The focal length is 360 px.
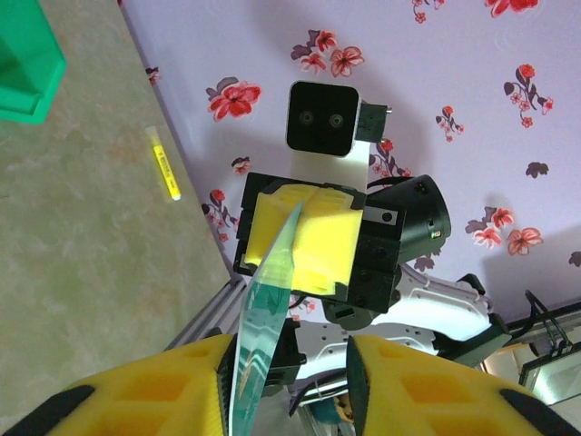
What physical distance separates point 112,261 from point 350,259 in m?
0.354

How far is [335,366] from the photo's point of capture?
0.464 m

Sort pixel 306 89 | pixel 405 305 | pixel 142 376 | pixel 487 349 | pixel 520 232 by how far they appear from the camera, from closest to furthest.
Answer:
pixel 142 376 → pixel 306 89 → pixel 405 305 → pixel 487 349 → pixel 520 232

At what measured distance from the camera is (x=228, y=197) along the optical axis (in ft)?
2.579

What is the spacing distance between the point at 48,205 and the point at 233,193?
0.444 metres

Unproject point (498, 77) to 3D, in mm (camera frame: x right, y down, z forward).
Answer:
(412, -277, 699)

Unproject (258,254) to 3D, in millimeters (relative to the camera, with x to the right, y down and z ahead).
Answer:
(-14, 16, 157)

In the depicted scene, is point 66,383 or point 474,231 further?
point 474,231

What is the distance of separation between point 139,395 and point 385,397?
1.78 inches

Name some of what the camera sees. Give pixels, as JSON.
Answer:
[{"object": "card", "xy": [268, 299]}]

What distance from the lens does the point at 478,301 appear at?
0.447 metres

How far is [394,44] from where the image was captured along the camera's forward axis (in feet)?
2.320

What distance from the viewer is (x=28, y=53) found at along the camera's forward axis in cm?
32.9

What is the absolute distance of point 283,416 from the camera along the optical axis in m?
0.739

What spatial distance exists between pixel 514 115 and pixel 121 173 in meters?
0.730

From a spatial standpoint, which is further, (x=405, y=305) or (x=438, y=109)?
(x=438, y=109)

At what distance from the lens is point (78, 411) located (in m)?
0.055

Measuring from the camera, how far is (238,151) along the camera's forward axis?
769 mm
